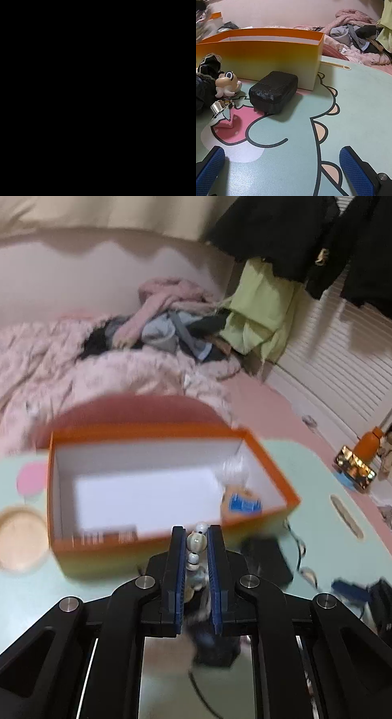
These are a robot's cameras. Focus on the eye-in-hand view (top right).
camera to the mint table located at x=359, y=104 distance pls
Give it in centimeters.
Approximately 16.7 cm.
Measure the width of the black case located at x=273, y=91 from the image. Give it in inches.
I'd estimate 1.7 in.
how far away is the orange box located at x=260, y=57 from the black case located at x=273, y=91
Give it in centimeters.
Roughly 6.5 cm in a straight line.
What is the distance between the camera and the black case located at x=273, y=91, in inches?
Somewhere near 5.6 in.
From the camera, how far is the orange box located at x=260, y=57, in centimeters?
17.6 cm from the camera.
